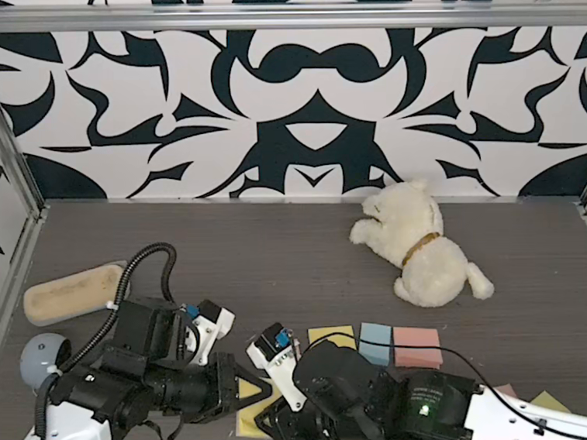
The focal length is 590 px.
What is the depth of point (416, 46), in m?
1.003
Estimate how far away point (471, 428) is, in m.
0.497
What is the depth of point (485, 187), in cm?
124.9
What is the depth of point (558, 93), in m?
1.070
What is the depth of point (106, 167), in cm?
119.2
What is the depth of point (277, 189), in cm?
125.6
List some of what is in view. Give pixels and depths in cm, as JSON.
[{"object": "white plush dog toy", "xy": [403, 224], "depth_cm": 105.4}]
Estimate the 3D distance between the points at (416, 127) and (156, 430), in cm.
76.5
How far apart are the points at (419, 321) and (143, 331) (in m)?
0.563
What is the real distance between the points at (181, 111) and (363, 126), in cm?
34.5
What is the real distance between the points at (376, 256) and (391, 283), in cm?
5.6
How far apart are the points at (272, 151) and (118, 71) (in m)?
0.318
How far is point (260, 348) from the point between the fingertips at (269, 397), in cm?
13.7
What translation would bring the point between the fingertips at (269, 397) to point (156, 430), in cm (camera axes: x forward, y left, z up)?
-11.6, 12.0, -1.0
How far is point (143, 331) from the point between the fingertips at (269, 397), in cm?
21.5
